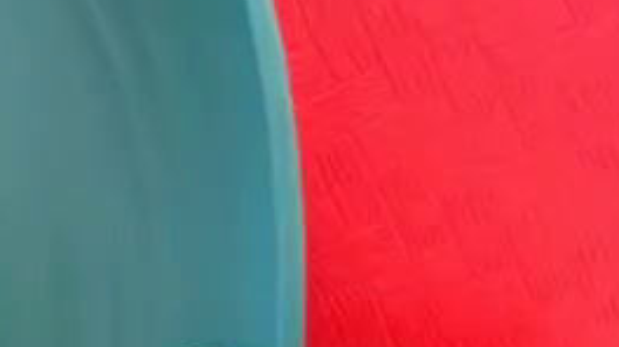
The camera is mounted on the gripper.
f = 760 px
Pixel (38, 59) sits 0.12 m from the camera.
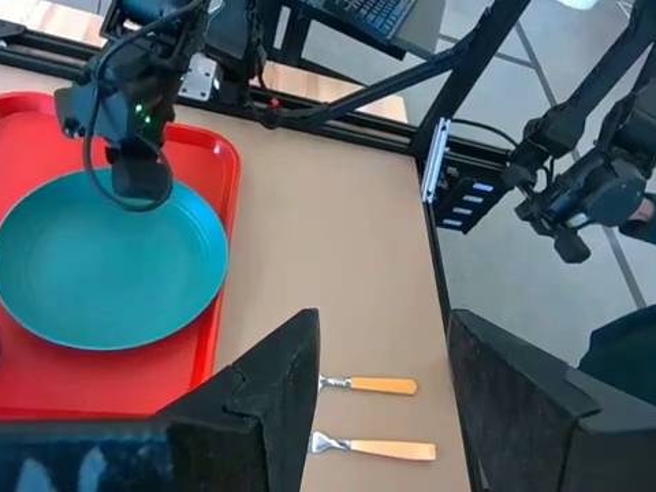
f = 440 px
Pixel (559, 85) sits 3.12 m from the camera.
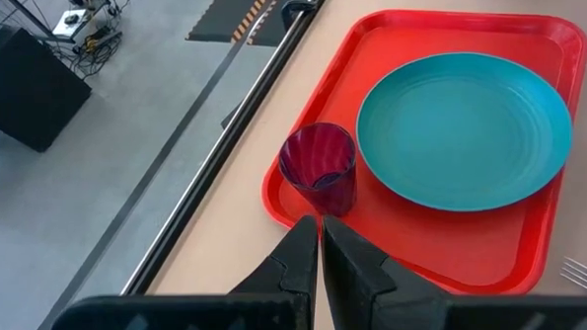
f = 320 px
Pixel (145, 211) sits 1.68 m from the camera.
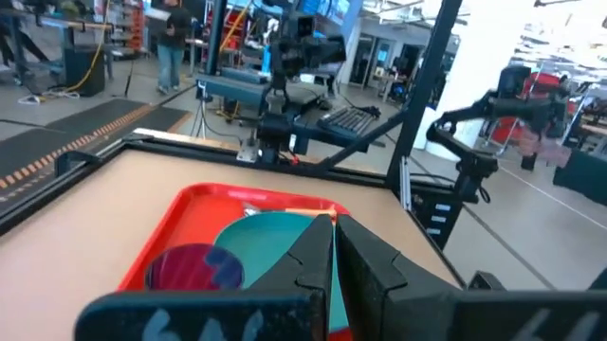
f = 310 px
Pixel (364, 217) sits 0.78 m from the camera.
